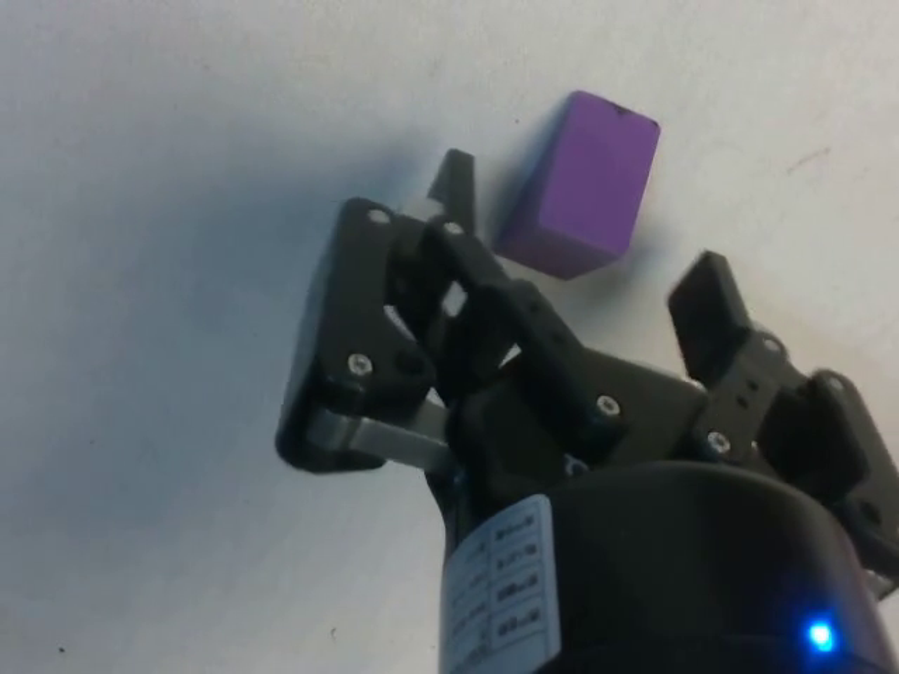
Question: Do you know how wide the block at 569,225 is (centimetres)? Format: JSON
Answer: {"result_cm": 3.2}

